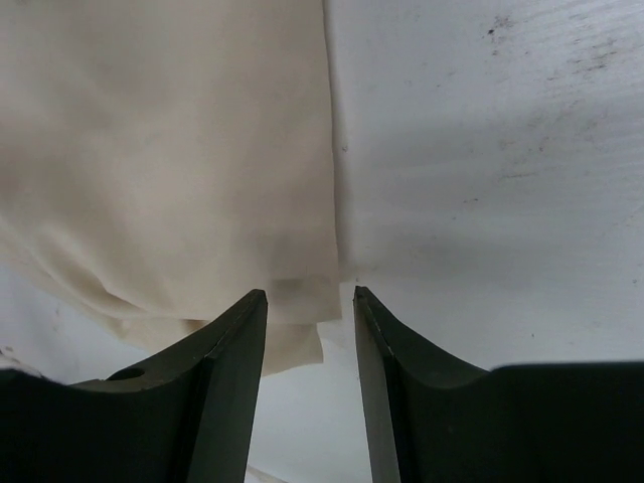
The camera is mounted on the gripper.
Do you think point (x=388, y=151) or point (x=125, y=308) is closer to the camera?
Point (x=388, y=151).
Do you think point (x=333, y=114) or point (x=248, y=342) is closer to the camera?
Point (x=248, y=342).
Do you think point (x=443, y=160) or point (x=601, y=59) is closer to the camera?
Point (x=601, y=59).
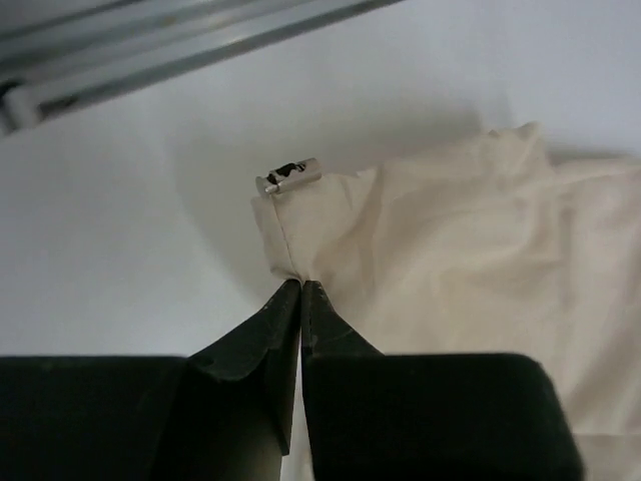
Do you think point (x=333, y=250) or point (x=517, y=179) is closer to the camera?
Point (x=333, y=250).
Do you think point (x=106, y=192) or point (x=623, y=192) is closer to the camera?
Point (x=106, y=192).
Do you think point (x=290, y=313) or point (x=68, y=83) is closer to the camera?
Point (x=290, y=313).
